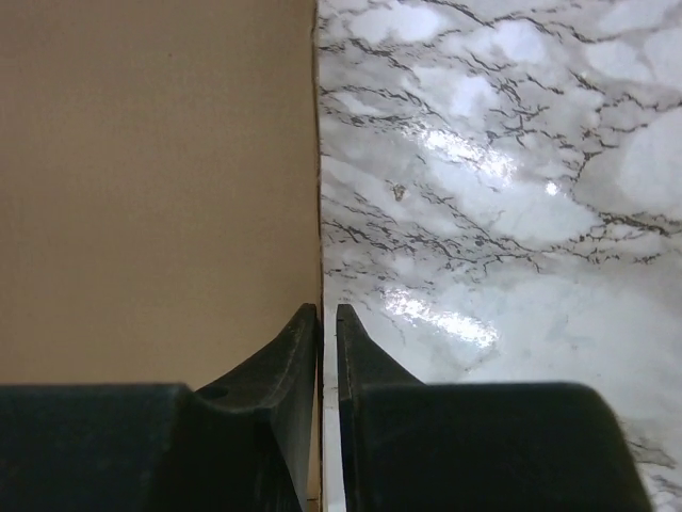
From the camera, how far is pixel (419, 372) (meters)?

Roughly 0.199 m from the viewpoint.

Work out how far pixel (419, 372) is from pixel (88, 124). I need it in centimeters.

Roughly 17.7 cm in a straight line.

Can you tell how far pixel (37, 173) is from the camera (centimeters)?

16.9 cm from the camera.

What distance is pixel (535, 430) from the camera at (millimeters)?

32 mm, roughly.

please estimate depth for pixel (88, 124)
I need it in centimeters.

16.3 cm.

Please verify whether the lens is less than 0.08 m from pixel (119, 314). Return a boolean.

false

